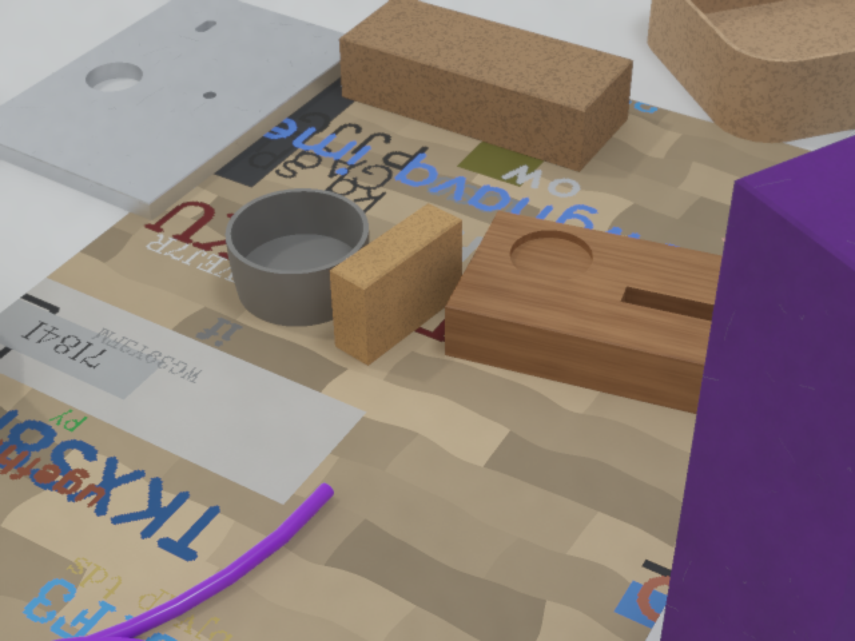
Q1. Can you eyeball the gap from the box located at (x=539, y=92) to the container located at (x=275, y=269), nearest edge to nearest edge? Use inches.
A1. 3.6 inches

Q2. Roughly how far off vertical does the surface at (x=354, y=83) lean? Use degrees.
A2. 0 degrees

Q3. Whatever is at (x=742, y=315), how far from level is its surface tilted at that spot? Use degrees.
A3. 90 degrees

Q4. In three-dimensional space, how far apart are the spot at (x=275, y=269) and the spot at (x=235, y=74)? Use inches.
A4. 5.5 inches

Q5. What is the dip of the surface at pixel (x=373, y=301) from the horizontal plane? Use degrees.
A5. 90 degrees

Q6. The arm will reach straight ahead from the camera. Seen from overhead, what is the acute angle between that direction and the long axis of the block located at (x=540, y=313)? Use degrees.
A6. 69 degrees

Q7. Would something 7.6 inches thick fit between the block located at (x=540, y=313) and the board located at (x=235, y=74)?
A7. No

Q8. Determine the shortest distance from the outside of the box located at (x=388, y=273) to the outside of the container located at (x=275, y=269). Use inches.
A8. 0.3 inches

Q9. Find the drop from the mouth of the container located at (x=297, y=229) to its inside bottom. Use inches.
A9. 0.8 inches

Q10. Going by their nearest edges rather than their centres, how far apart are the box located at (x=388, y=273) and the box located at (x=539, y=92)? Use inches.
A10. 3.6 inches

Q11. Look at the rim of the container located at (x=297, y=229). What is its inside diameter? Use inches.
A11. 1.9 inches

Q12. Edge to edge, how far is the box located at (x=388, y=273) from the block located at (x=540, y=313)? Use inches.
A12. 0.2 inches

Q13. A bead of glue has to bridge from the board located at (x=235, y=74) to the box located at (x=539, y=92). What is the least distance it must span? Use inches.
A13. 0.4 inches

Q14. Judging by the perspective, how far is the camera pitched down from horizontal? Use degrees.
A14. 40 degrees

